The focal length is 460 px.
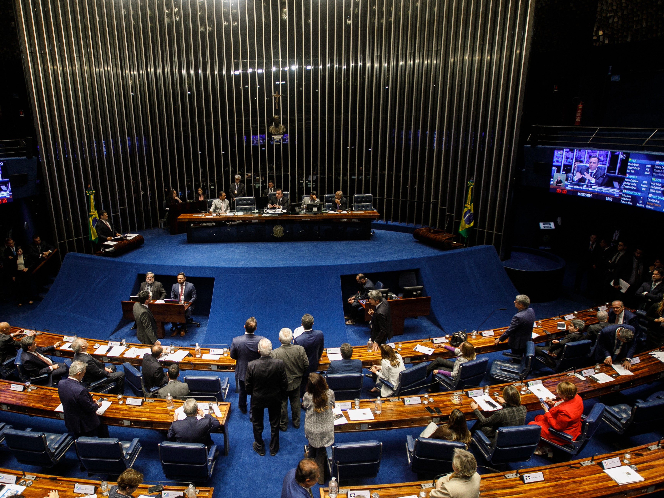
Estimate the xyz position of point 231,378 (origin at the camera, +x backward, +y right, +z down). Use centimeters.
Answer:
(-768, -175, 225)

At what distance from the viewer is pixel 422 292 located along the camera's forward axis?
1035 cm

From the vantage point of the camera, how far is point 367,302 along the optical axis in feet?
30.3

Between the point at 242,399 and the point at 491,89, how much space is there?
34.3 ft

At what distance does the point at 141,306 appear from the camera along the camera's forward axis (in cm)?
739

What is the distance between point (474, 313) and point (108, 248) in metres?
8.86

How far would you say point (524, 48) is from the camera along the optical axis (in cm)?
1189

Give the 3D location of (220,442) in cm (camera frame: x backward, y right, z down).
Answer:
(-598, -151, 264)

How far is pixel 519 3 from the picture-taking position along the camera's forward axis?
11841mm

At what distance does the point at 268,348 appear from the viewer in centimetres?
527

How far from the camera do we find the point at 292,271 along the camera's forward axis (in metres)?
9.99

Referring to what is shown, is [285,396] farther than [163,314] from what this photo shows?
No

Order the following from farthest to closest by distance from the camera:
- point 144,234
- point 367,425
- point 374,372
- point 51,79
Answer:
point 144,234
point 51,79
point 374,372
point 367,425

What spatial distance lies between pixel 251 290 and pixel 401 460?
4.96 meters

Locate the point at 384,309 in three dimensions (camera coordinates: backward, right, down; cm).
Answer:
(-814, 88, 107)

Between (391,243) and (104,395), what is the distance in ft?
28.4

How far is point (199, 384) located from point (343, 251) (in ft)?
20.9

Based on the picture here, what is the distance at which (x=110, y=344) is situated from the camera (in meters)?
7.16

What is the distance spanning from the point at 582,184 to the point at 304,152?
27.0 ft

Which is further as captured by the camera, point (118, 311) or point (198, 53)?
point (198, 53)

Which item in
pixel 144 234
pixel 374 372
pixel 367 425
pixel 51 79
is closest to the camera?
pixel 367 425

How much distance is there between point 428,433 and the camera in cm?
508

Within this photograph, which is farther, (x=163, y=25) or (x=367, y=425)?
(x=163, y=25)
